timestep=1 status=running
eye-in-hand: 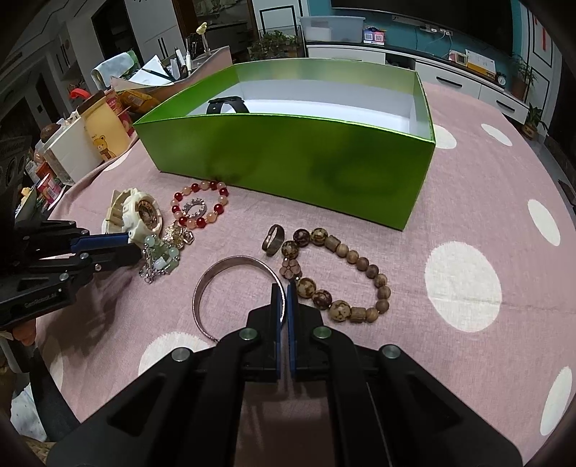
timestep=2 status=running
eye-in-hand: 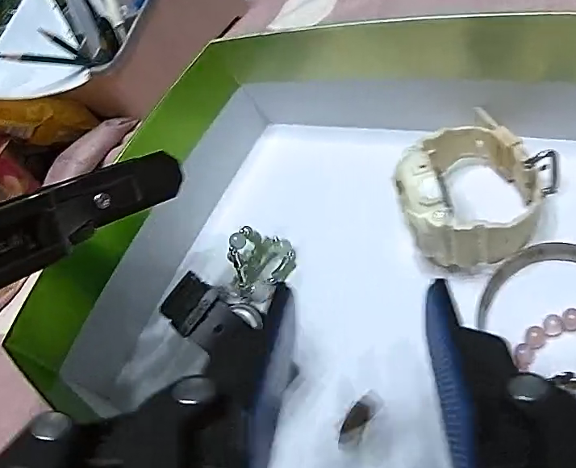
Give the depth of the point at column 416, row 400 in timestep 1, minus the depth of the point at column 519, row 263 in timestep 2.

-136 millimeters

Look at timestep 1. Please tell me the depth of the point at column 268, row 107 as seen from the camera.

About 295 millimeters

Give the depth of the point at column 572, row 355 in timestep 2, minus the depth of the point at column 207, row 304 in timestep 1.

21 millimeters

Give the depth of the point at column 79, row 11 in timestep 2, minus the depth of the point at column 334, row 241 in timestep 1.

257 millimeters

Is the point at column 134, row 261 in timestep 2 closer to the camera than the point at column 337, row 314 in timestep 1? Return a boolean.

False

